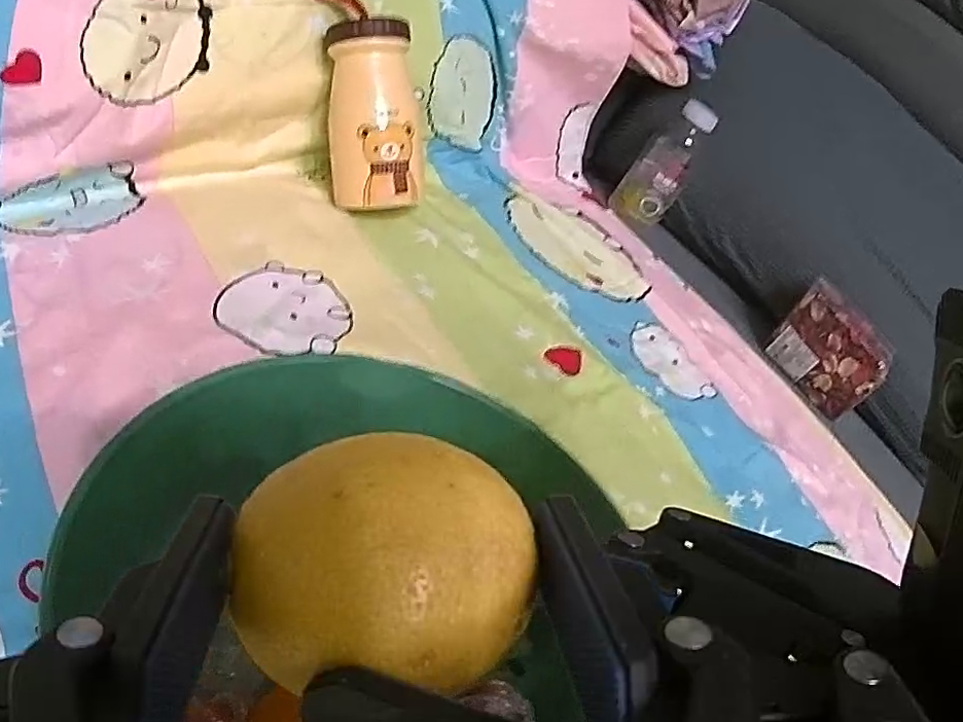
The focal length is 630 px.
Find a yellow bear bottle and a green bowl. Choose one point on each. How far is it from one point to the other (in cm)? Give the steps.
Yellow bear bottle: pixel (372, 121), depth ≈ 41.9 cm
Green bowl: pixel (144, 481), depth ≈ 20.2 cm
Offset in the image plane ≈ 21.6 cm
Depth offset = 41.9 - 20.2 = 21.7 cm
Straight-line distance = √(offset in the image plane² + depth offset²) = √(21.6² + 21.7²) = 30.6 cm
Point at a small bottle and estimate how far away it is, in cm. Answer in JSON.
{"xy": [664, 163], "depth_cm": 63.7}
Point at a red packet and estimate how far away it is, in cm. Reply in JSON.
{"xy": [828, 348], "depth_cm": 52.4}
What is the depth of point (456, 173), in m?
0.575
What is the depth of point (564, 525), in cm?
10.6
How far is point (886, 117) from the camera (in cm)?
58.1
